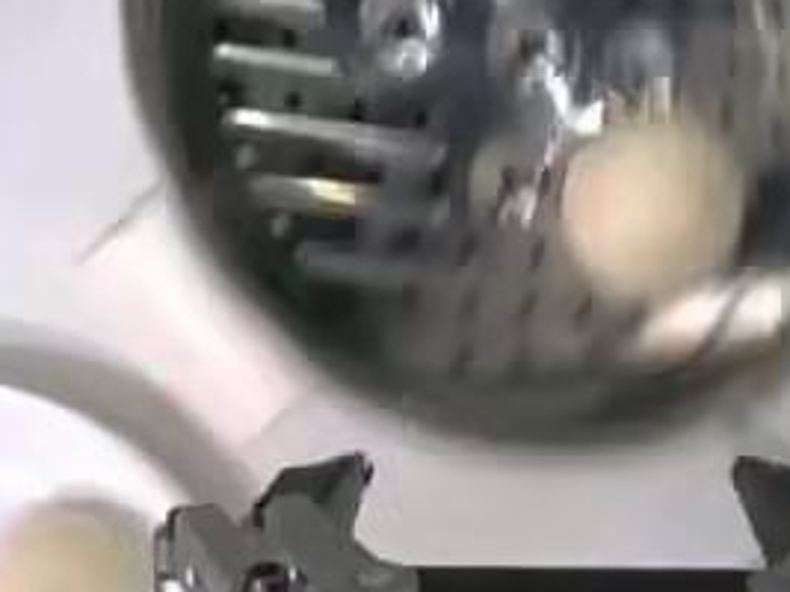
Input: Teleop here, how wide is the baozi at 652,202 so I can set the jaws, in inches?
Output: 3.1in
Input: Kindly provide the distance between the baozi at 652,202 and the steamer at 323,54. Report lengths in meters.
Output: 0.147m
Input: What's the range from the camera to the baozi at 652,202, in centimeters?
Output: 40.5cm
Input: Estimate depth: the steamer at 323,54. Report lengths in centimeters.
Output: 38.4cm
